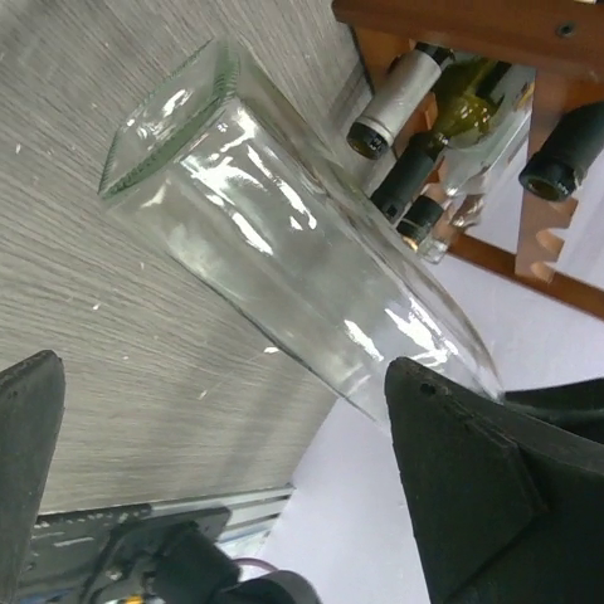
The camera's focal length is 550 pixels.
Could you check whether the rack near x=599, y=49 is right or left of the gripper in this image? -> right
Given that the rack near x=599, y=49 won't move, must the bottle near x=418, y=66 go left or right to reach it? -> right
